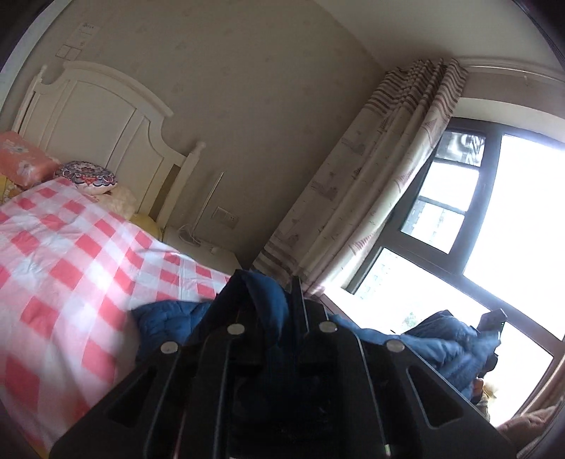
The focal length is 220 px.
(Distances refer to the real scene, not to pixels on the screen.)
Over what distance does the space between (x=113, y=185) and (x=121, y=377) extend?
3.292 ft

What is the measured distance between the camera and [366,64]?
4.510 feet

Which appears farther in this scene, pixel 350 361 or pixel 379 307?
pixel 379 307

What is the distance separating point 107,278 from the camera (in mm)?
322

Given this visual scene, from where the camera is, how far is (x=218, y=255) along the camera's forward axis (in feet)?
4.303

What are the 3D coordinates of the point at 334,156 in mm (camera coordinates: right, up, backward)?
(349, 493, -1346)

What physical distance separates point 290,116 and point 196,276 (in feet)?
3.972

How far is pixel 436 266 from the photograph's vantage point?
0.959m

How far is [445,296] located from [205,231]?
1.494 metres

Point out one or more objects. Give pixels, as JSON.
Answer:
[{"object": "bed", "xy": [71, 254]}, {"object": "window", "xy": [511, 219]}]

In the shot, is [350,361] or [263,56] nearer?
[350,361]

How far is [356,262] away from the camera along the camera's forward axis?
1.338 meters

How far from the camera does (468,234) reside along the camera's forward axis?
2.792 feet

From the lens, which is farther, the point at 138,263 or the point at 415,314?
the point at 415,314

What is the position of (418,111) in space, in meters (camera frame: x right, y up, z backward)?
(0.813, 0.715, -0.951)

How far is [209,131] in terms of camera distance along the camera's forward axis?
3.857 feet

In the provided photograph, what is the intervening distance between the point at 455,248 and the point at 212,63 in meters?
1.782

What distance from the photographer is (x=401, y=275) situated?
116.2 cm
